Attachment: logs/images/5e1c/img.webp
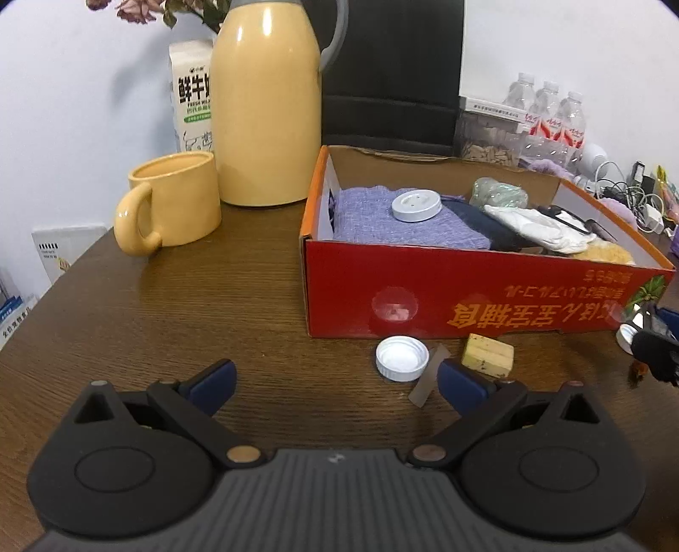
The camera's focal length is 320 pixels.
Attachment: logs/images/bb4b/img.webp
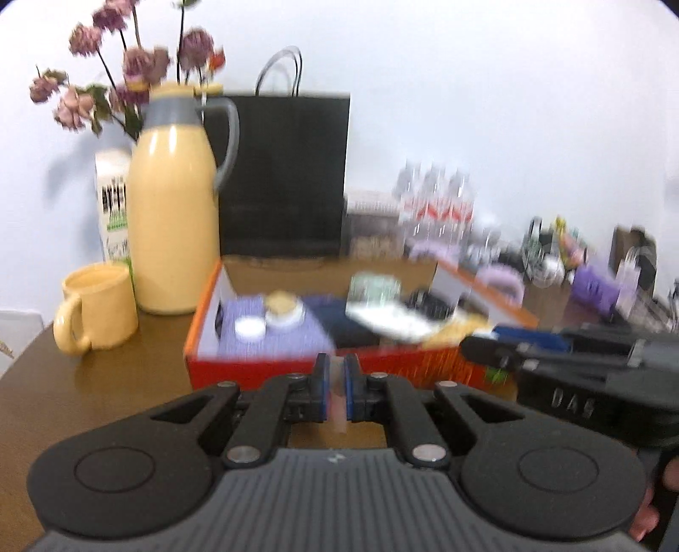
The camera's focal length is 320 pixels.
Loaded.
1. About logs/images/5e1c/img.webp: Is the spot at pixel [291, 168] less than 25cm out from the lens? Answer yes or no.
no
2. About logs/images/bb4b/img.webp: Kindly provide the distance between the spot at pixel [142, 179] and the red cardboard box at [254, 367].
about 29.1cm
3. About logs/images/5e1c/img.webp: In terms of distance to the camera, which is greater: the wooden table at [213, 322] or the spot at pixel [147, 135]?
the spot at pixel [147, 135]
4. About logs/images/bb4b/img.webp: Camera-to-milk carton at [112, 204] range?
about 40.2cm
